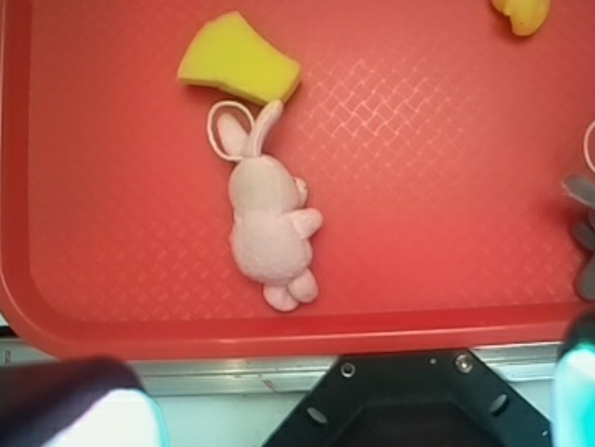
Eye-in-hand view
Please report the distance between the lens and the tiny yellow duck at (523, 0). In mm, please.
The camera is 283 mm from the tiny yellow duck at (523, 0).
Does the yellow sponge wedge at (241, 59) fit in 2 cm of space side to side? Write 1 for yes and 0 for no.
0
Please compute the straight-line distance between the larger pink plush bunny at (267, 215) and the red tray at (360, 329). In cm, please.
roughly 7.6 cm
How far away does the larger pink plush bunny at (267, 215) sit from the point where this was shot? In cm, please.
It's about 26.9 cm away.
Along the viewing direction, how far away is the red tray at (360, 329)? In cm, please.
About 28.0 cm from the camera.
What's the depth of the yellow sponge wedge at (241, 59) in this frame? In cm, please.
It's 27.5 cm away.
